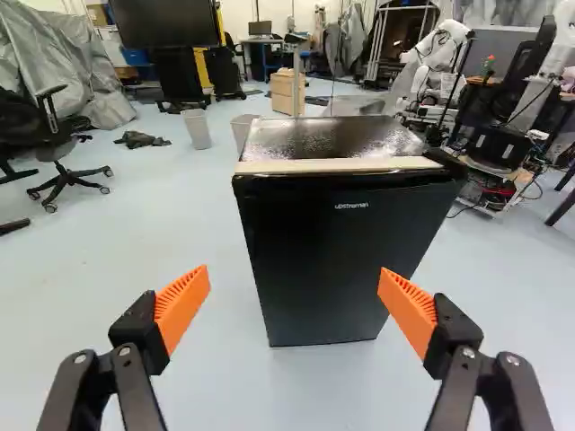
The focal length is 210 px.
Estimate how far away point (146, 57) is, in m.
4.18
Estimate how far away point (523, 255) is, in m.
1.31
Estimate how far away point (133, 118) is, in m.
3.73
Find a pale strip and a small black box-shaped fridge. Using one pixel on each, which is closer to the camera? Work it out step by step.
Pale strip: at (337, 165), depth ≈ 44.8 cm
Small black box-shaped fridge: at (332, 243), depth ≈ 51.9 cm
Depths: 44.8 < 51.9
Closer: pale strip
